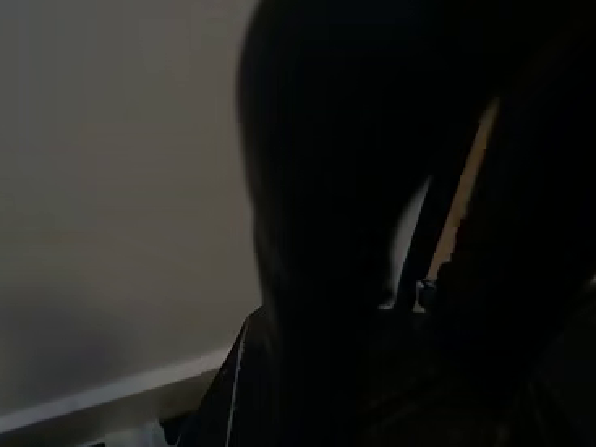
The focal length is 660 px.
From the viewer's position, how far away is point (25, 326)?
0.56 m

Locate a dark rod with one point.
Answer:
(438, 211)

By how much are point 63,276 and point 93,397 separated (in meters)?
0.21

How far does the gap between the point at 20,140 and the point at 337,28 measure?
1.327ft

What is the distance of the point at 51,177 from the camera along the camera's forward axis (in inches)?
17.54

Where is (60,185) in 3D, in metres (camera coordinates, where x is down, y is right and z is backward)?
(-0.027, -0.164, -0.453)

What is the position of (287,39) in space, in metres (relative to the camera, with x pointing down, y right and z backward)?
(-0.017, -0.001, -0.060)

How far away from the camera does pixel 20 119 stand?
40.6cm

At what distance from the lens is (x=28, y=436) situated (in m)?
0.70

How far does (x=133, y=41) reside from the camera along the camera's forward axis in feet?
1.28

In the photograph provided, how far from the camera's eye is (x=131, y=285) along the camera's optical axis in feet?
1.84

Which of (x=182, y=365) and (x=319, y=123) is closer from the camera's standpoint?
(x=319, y=123)

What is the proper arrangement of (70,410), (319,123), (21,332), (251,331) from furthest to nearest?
(70,410) → (21,332) → (251,331) → (319,123)

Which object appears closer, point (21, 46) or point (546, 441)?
point (546, 441)

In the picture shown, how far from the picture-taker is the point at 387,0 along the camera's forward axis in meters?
0.06

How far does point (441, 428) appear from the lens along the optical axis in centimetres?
7.2

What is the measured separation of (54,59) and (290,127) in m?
0.36

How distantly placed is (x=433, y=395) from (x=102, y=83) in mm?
374
